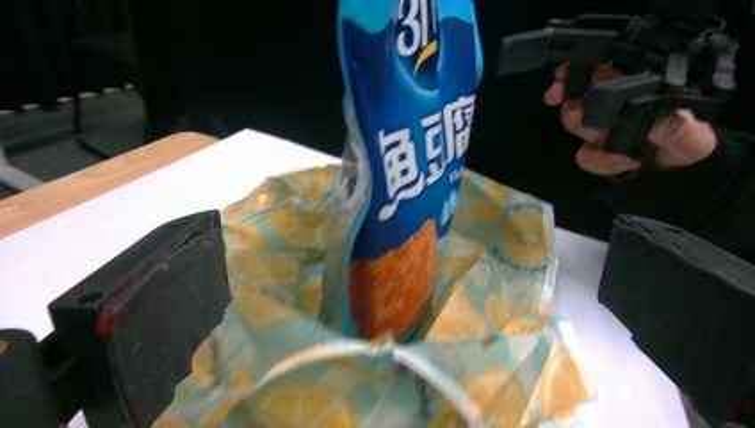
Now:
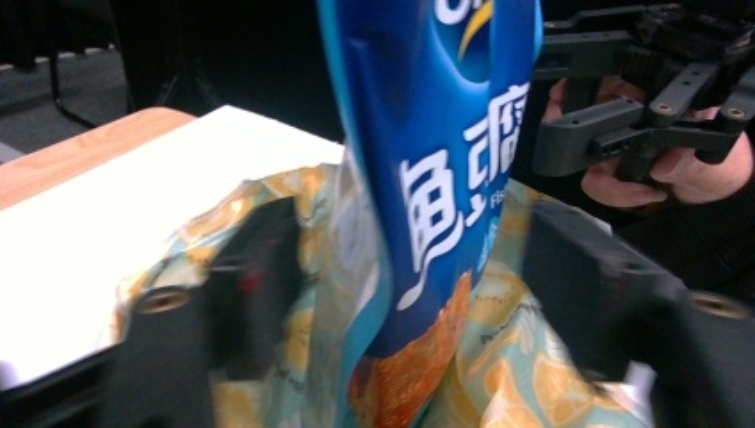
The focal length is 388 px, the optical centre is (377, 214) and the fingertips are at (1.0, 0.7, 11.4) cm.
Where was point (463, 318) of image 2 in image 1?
[433, 262]
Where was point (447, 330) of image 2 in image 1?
[418, 259]
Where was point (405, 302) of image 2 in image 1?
[382, 215]
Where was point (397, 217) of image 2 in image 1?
[377, 161]
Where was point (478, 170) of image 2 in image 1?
[433, 147]
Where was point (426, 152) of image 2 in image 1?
[395, 128]
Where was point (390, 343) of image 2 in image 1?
[375, 246]
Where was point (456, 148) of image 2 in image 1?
[416, 129]
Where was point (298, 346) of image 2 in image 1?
[311, 303]
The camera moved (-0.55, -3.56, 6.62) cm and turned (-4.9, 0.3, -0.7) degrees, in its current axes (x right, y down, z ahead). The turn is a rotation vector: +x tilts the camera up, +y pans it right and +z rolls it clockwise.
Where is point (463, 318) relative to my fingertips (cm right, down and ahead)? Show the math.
In image 1: (433, 262)
Lens distortion: small
With the camera's turn undone = (433, 262) rotated by (4.9, -0.3, 0.7) degrees = (430, 229)
Disparity in y = 229 - 318 = -89 px
Pixels from centre = 229 - 214 = 15 px
Depth = (focal length * move down - pixels from centre * move ahead) / disparity = (388 * (-3.56) - 15 * 6.62) / (-89) = (-1381.28 - 99.3) / (-89) = -1480.58 / (-89) = 16.6 cm
Right of the camera = (x - centre x) * depth / focal length = (463 - 377) * 16.6 / 388 = 3.7 cm
Down from the camera = (y - centre y) * depth / focal length = (318 - 214) * 16.6 / 388 = 4.4 cm
From the fingertips = (right, down, depth) - fingertips = (3.7, 4.4, 16.6) - (1.0, 0.7, 11.4) = (2.7, 3.7, 5.2) cm
Between the fingers? no
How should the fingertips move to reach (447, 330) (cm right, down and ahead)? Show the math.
In image 1: (418, 259)
Lens distortion: small
With the camera's turn undone = (418, 259) rotated by (4.9, -0.3, 0.7) degrees = (415, 226)
Disparity in y = 226 - 330 = -104 px
Pixels from centre = 226 - 214 = 12 px
Depth = (focal length * move down - pixels from centre * move ahead) / disparity = (388 * (-3.56) - 12 * 6.62) / (-104) = (-1381.28 - 79.44) / (-104) = -1460.72 / (-104) = 14.0 cm
Right of the camera = (x - centre x) * depth / focal length = (447 - 377) * 14.0 / 388 = 2.5 cm
Down from the camera = (y - centre y) * depth / focal length = (330 - 214) * 14.0 / 388 = 4.2 cm
From the fingertips = (right, down, depth) - fingertips = (2.5, 4.2, 14.0) - (1.0, 0.7, 11.4) = (1.5, 3.5, 2.6) cm
Between the fingers? no
